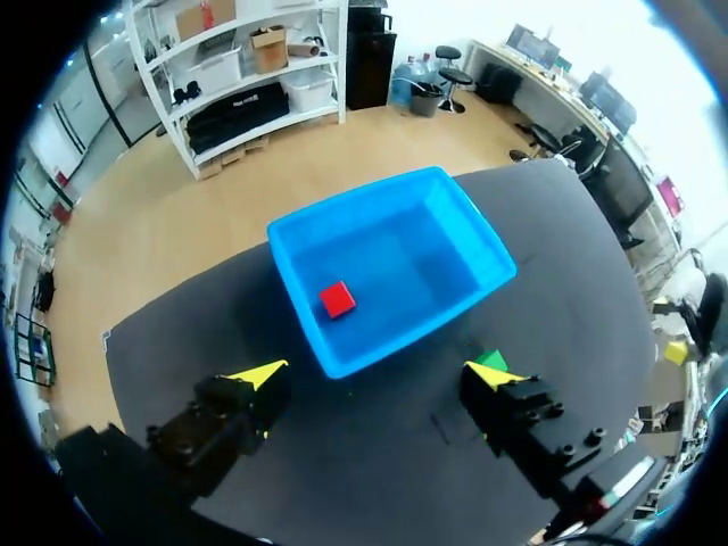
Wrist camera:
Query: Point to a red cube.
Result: (338, 298)
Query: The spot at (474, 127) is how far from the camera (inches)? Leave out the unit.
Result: 64.0
